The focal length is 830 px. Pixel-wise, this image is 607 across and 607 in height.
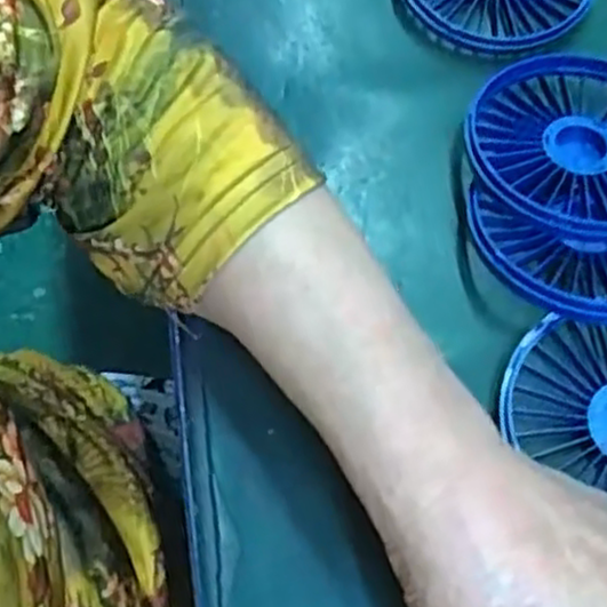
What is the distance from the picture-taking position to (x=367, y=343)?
0.241 m

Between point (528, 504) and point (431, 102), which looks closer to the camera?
point (528, 504)

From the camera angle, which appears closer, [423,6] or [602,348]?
[602,348]

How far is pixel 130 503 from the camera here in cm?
39.5

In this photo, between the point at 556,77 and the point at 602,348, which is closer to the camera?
the point at 602,348

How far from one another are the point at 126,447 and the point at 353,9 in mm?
244

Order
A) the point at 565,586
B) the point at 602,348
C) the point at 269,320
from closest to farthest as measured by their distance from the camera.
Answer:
the point at 565,586, the point at 269,320, the point at 602,348

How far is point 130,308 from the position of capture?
3.637 feet

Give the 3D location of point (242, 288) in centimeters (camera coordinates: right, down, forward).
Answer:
(-1.8, -0.5, 25.3)

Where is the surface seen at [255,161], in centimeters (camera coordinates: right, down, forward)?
(-1.5, -4.5, 25.9)

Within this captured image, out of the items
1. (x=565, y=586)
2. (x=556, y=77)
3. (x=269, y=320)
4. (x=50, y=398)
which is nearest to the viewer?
(x=565, y=586)

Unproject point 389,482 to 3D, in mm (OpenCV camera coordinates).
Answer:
(23, 48, 232)

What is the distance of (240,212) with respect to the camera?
0.832 feet

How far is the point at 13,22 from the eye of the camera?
24.3 cm

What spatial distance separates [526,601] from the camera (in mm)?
222

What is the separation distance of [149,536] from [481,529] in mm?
204

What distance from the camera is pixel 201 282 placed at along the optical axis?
26.3 cm

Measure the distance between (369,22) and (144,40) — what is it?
5.36 inches

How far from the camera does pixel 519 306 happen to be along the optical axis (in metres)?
0.318

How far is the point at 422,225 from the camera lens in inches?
12.98

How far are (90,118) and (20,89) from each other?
1.03 inches

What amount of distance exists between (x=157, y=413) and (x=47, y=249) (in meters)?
0.662

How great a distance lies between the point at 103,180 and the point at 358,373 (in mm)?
107
